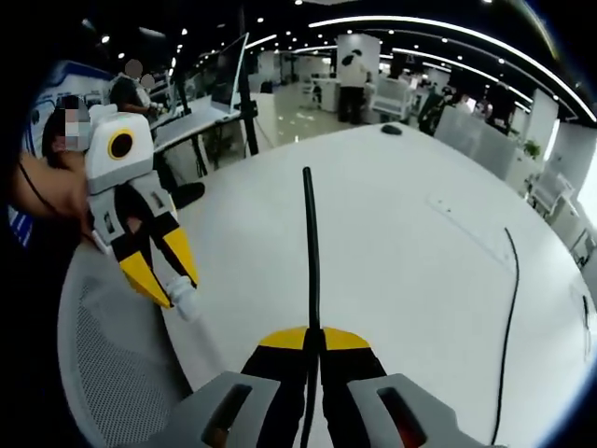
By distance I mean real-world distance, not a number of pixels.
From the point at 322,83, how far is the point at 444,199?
13.278ft

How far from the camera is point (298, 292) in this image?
268 millimetres

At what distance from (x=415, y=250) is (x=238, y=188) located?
0.403m

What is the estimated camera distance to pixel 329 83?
3.037m

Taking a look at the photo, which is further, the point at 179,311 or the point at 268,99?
the point at 268,99

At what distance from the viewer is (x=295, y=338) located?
0.084m

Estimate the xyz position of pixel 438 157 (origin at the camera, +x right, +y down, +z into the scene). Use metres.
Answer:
(0.516, -0.291, 0.608)

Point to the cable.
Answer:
[310,252]

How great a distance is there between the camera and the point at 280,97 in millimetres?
4212

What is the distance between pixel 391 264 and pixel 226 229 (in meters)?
0.301

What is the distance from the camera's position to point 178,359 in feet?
0.607

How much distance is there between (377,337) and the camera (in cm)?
21.9

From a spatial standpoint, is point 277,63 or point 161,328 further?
point 277,63

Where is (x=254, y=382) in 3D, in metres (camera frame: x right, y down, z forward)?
(-0.018, 0.051, 0.051)

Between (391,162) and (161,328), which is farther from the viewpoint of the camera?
(391,162)

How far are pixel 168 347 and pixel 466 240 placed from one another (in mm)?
591

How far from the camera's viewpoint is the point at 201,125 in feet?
1.342

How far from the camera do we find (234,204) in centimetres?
40.0
